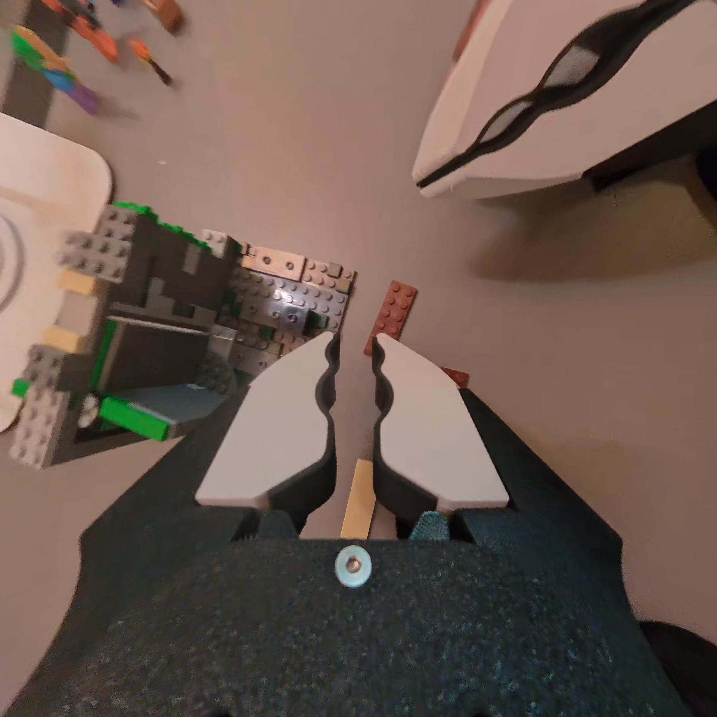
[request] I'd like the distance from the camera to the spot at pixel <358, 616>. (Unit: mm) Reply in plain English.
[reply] The range from the camera to the spot at pixel <358, 616> is 43 mm.
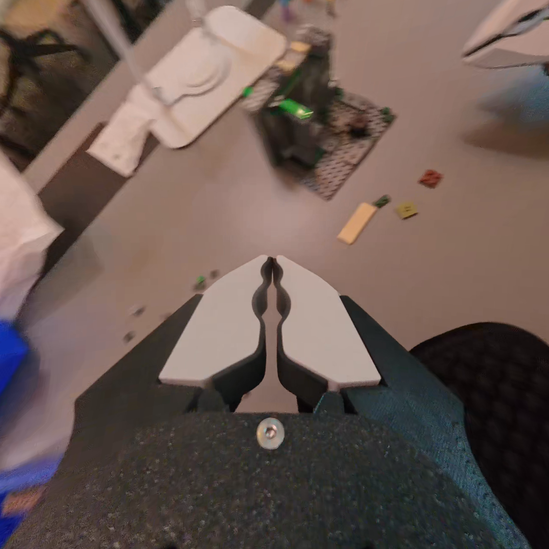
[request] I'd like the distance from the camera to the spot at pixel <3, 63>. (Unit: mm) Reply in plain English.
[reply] The range from the camera to the spot at pixel <3, 63> is 1846 mm.
